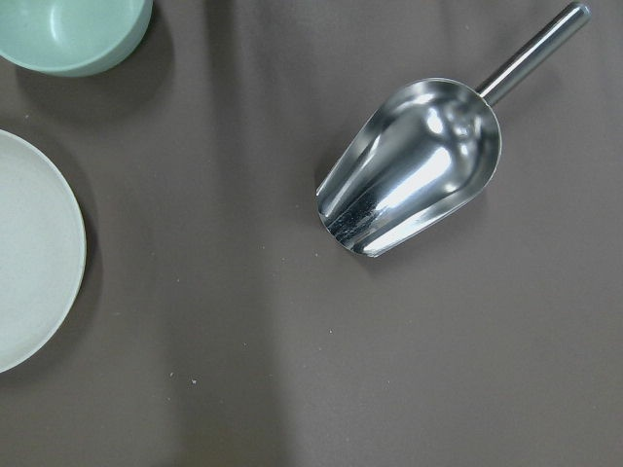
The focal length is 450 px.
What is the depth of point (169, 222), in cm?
37.3
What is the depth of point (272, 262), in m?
0.369
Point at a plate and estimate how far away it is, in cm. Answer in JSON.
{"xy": [28, 253], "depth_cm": 37.2}
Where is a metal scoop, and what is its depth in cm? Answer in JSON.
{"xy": [415, 179], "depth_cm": 34.6}
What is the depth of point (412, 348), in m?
0.364
